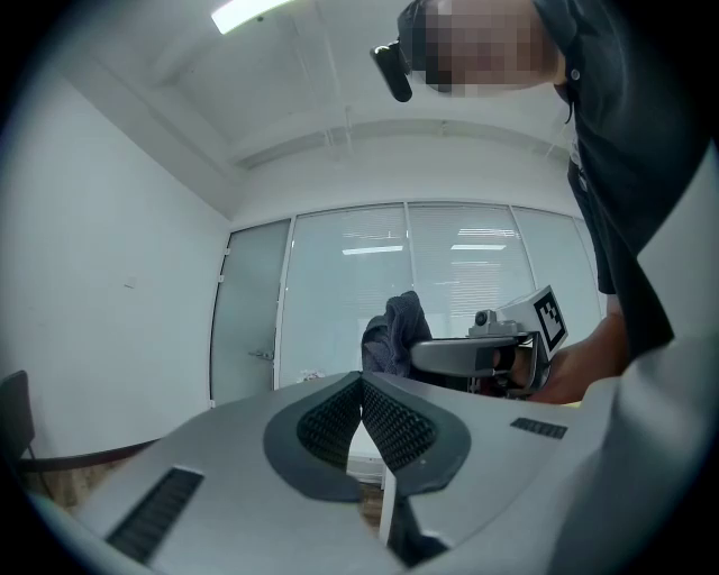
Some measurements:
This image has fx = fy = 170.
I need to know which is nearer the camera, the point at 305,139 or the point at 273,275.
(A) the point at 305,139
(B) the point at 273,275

(B) the point at 273,275

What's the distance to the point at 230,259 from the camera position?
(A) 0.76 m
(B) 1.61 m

(B) 1.61 m

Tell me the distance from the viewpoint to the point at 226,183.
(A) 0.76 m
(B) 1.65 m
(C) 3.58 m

(B) 1.65 m

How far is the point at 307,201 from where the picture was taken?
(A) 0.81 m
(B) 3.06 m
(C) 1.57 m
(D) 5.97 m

(C) 1.57 m

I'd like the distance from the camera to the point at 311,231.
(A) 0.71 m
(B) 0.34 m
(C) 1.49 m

(C) 1.49 m

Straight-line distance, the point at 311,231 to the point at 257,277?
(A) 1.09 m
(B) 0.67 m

(B) 0.67 m

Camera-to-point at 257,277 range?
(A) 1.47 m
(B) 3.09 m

(A) 1.47 m

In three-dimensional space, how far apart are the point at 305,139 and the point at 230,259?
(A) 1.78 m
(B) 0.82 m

(A) 1.78 m

